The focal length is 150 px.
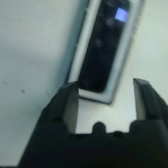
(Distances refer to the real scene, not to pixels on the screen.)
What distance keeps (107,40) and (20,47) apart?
3.05 inches

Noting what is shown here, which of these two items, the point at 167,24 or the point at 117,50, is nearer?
the point at 117,50

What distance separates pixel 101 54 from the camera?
127mm

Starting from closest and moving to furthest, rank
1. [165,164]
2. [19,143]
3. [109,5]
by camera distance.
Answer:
[165,164] < [109,5] < [19,143]

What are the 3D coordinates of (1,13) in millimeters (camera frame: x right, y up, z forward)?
(-69, 60, 134)

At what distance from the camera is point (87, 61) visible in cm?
12.6

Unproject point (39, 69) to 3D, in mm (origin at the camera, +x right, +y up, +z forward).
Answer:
(-40, 13, 142)

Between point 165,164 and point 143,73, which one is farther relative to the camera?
point 143,73

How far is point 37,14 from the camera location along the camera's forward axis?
0.14 metres

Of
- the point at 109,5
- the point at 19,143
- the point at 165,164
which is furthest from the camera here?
the point at 19,143

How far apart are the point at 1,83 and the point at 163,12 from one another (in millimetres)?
179

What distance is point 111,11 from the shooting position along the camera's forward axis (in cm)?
12.5

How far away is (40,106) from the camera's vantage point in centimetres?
14.4

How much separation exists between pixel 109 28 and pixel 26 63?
3.17 inches

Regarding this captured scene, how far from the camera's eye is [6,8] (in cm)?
13.5

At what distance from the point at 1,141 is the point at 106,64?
0.393 ft

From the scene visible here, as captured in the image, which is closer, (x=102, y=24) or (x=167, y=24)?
(x=102, y=24)

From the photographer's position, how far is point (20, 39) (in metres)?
0.14

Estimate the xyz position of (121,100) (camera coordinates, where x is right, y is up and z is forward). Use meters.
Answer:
(0.041, -0.018, 0.156)

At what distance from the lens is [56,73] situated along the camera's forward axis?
0.14 meters

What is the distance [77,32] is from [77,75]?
0.05m

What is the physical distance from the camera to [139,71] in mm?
156

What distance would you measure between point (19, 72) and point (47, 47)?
0.03m
